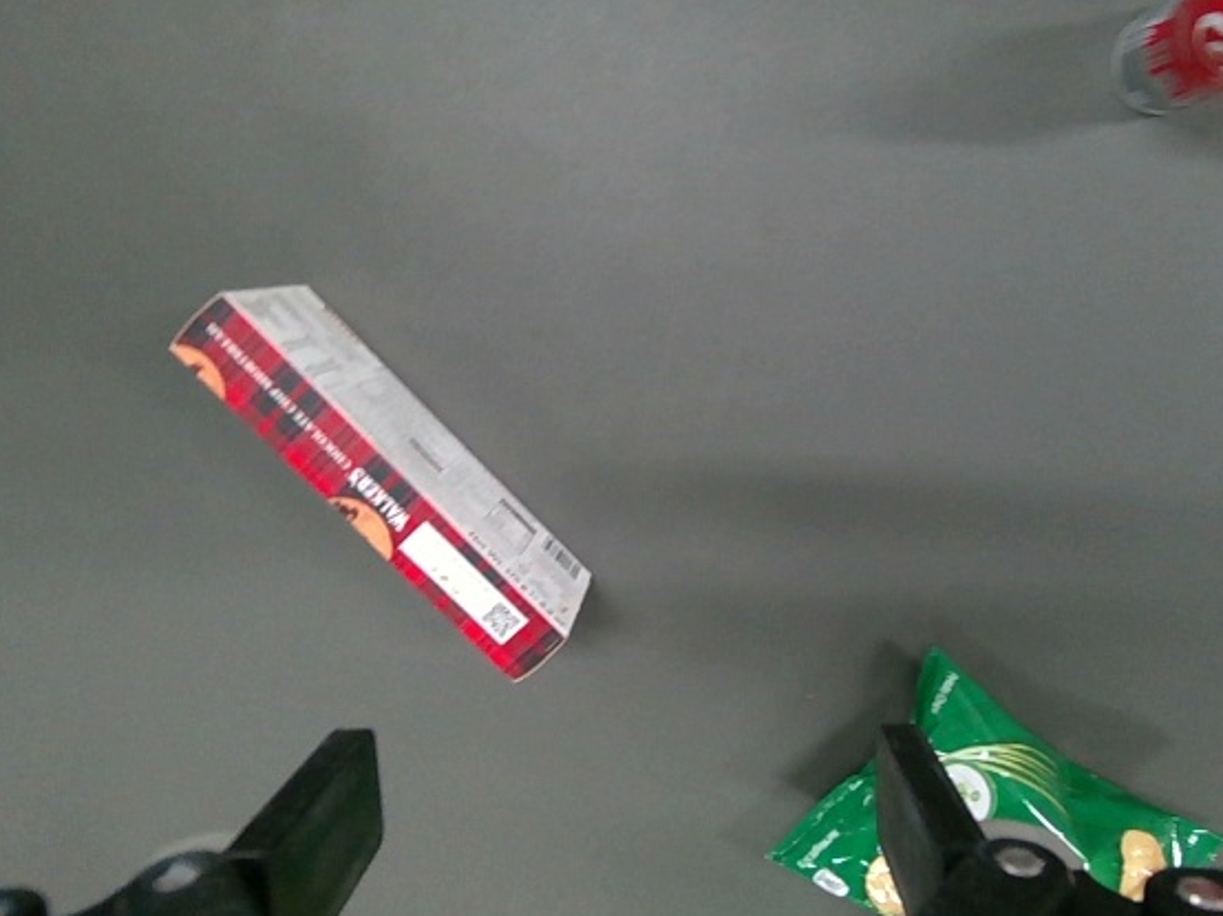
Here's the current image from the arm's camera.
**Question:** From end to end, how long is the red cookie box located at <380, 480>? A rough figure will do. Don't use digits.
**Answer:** Twenty-four centimetres

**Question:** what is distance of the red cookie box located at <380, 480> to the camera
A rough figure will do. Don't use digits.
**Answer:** Forty-two centimetres

